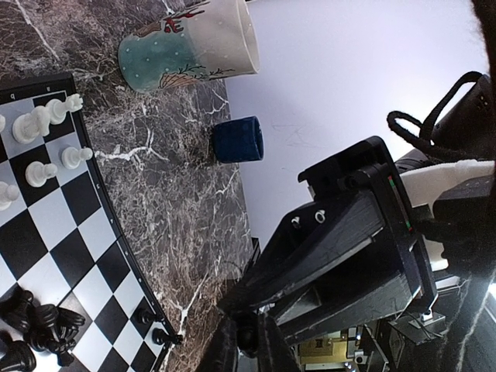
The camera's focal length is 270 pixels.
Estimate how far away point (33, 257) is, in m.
0.12
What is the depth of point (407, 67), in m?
0.60
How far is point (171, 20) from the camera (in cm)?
22.1
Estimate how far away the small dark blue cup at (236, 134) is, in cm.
53.3
